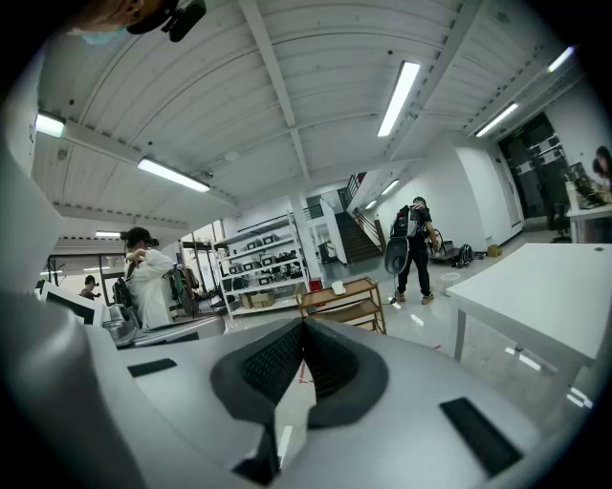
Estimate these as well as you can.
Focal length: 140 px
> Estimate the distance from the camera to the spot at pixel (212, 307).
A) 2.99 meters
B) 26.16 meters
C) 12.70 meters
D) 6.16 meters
A
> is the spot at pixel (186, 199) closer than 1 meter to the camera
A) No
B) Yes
A
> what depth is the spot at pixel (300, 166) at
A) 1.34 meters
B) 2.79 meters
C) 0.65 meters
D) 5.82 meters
B
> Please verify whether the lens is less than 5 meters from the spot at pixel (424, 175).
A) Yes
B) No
A
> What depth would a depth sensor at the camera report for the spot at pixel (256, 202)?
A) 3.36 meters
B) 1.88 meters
A
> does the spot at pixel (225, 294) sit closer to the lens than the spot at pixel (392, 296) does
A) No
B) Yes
A
